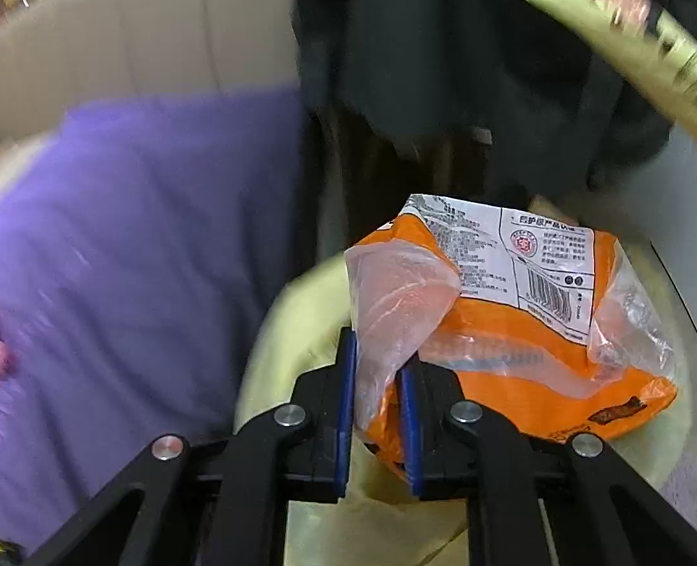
(1) how far away is the point at (512,9) from the camera in this shot
Measure in millimetres.
Solution: 338 millimetres
(2) What is the distance between the camera and the pale yellow plastic bag @ (376,547)? Measure in millimetres.
Solution: 140 millimetres
(3) Checking: how far is the point at (485,275) from my camera right now? Measure in millimetres.
Solution: 153 millimetres
(4) What depth does the camera see the point at (222,467) at? Measure in millimetres.
Solution: 70 millimetres
(5) Please give distance of the pale yellow plastic bag @ (376,547) from the point at (409,403). Measure in millimetres.
Solution: 102 millimetres
(6) Relative to the point at (451,236), how far back does the point at (360,113) sit? Measure in millimetres.
Solution: 377 millimetres
(7) Which one's further back, the point at (409,403) or the point at (377,258)?
Solution: the point at (377,258)
